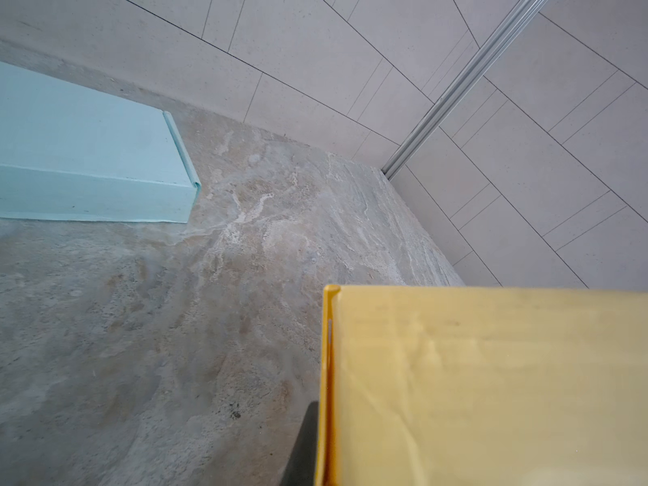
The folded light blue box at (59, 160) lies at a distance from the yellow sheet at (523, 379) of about twenty-seven centimetres.
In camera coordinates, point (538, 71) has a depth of sixty centimetres.
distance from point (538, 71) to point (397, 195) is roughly thirty-eight centimetres
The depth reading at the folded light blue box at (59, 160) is nineteen centimetres.
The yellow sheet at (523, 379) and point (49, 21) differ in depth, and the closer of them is the yellow sheet at (523, 379).
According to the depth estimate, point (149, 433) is sixteen centimetres from the camera.
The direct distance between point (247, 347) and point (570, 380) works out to twenty-one centimetres.
